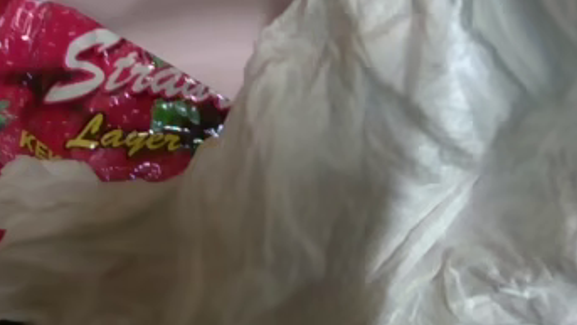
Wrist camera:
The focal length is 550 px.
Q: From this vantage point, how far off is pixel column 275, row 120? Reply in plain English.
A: Pixel column 275, row 120 has a depth from the camera of 9.0 centimetres.
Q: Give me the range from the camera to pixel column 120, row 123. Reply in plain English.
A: Looking through the camera, pixel column 120, row 123 is about 9.3 centimetres away.
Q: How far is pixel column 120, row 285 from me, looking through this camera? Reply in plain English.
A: The picture puts pixel column 120, row 285 at a depth of 9.3 centimetres.
